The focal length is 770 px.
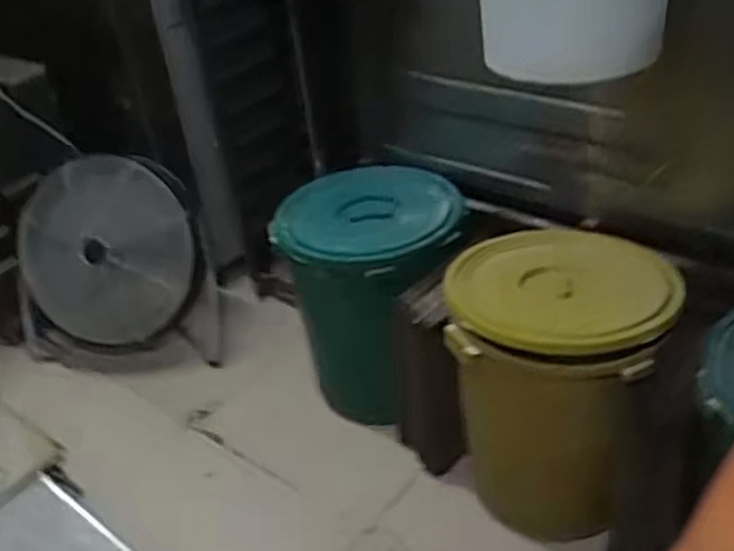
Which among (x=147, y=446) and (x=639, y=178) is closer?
(x=639, y=178)

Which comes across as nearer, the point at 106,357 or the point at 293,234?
the point at 293,234

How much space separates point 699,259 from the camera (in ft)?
5.241

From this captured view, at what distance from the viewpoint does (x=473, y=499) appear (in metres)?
1.818

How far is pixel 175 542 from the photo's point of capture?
167.1cm

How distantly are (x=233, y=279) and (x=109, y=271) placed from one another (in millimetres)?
400

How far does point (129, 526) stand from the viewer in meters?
1.669

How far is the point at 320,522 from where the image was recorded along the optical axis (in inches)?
69.52

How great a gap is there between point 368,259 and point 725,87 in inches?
33.67

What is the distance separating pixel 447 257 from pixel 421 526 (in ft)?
2.005

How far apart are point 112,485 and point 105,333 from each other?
599mm

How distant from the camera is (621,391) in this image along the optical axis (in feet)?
4.513

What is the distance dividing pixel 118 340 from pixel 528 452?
1347mm

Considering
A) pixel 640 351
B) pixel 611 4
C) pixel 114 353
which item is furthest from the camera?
pixel 114 353

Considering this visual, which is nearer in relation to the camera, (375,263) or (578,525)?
(578,525)

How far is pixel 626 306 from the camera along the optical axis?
1.441 metres

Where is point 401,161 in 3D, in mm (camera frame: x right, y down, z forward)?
(93, -304, 2076)

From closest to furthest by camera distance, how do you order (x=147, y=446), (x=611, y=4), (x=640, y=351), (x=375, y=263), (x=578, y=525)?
(x=611, y=4), (x=640, y=351), (x=578, y=525), (x=375, y=263), (x=147, y=446)

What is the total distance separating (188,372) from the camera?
2.139m

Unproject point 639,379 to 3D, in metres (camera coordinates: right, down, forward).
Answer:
(0.478, 0.183, 1.360)

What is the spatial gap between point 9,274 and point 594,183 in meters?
1.708

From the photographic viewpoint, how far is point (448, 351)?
5.192 ft

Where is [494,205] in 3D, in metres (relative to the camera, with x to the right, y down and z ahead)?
(0.304, -0.167, 1.843)
